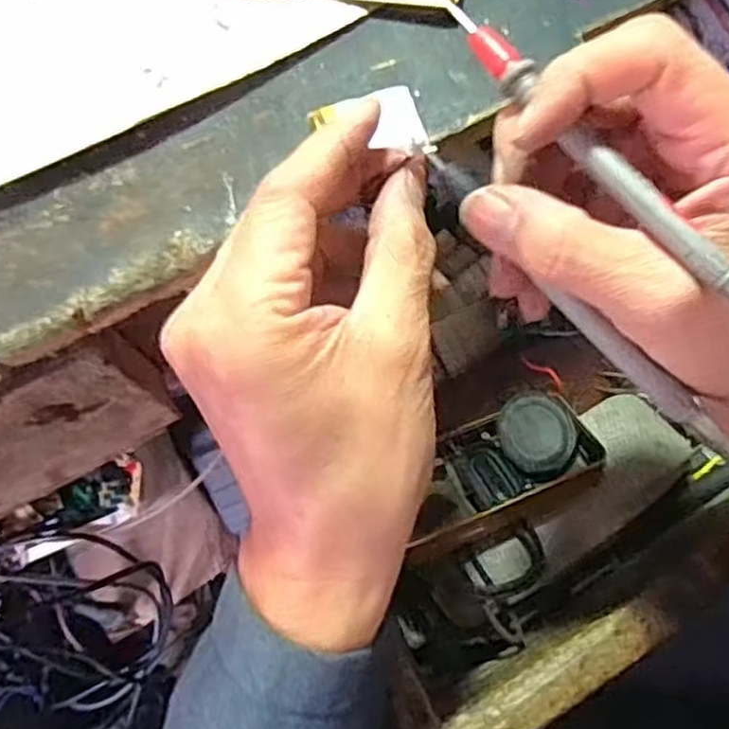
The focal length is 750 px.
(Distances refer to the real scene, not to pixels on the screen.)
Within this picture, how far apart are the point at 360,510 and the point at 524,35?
197 millimetres

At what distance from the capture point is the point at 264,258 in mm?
204

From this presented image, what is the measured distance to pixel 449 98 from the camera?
0.277 meters

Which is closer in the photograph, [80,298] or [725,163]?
[725,163]

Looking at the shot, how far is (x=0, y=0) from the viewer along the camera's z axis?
0.299 meters

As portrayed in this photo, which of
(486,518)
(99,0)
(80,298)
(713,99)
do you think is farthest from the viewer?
(486,518)

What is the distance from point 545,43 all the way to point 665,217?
0.400ft

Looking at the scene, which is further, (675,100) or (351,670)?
(351,670)

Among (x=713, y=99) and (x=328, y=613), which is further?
(x=328, y=613)

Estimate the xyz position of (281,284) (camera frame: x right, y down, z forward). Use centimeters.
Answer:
(-2.2, -2.3, 20.3)

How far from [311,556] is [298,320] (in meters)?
0.071

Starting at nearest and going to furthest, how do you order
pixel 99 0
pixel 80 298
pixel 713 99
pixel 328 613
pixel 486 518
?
pixel 713 99, pixel 328 613, pixel 80 298, pixel 99 0, pixel 486 518

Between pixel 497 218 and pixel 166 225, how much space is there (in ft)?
0.399

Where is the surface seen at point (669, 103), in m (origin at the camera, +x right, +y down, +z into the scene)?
(0.085, -0.073, 0.195)

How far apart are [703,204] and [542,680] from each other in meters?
0.195

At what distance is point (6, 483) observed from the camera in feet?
1.347

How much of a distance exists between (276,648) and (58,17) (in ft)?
0.822

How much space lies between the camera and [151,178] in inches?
10.72

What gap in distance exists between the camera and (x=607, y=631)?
30.6cm

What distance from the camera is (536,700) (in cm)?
30.1

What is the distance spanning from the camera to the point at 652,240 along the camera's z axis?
0.207 m

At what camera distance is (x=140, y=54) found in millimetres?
286

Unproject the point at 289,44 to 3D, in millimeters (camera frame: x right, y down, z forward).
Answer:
(-30, -127, 284)
